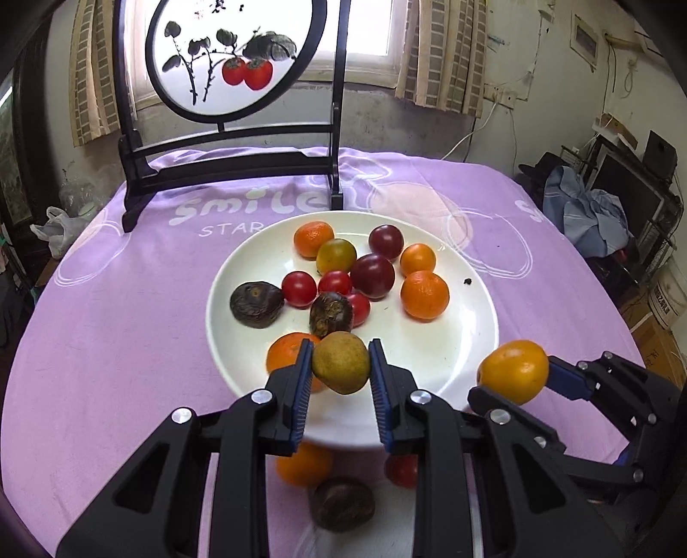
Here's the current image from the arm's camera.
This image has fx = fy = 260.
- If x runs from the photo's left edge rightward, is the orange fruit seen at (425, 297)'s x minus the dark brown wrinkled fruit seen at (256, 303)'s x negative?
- no
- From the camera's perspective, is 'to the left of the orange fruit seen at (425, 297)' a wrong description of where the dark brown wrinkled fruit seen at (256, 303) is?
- no
